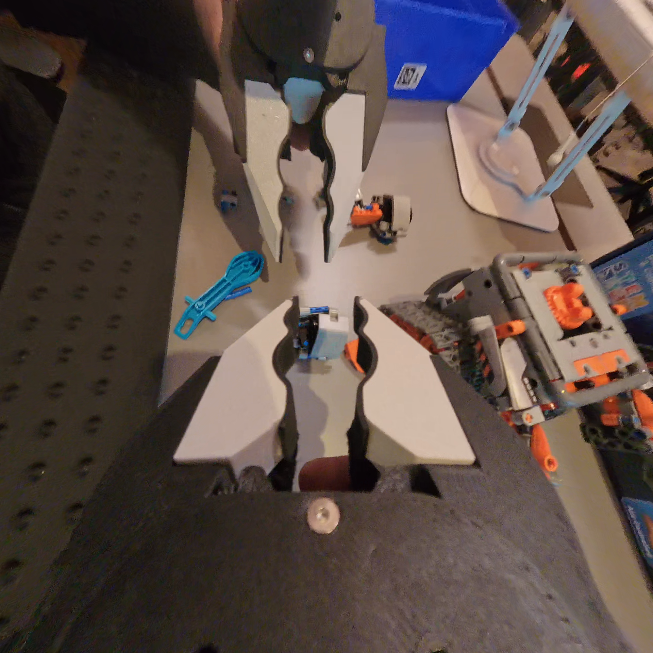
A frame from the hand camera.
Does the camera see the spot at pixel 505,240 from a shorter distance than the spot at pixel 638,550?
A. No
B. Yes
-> A. No
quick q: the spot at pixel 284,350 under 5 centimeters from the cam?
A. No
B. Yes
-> A. No
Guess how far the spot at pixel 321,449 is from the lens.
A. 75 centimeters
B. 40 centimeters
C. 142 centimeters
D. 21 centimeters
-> D. 21 centimeters
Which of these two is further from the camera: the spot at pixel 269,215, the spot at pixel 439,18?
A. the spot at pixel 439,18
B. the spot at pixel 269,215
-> A. the spot at pixel 439,18
